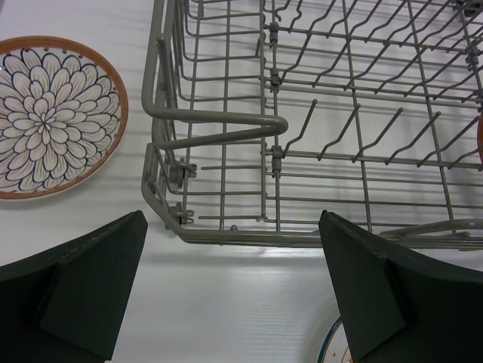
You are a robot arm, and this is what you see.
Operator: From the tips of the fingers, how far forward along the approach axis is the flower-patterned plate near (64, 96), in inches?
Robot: 9.6 inches more.
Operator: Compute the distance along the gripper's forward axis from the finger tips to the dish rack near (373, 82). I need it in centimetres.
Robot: Still 31.2 centimetres.
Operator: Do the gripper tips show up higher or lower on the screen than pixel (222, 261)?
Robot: The gripper tips are higher in the frame.
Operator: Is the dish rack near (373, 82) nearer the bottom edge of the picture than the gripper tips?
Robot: No.
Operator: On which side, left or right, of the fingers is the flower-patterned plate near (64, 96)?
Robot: Looks like left.
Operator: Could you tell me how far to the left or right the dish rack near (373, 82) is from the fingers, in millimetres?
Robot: Something like 202 millimetres right.
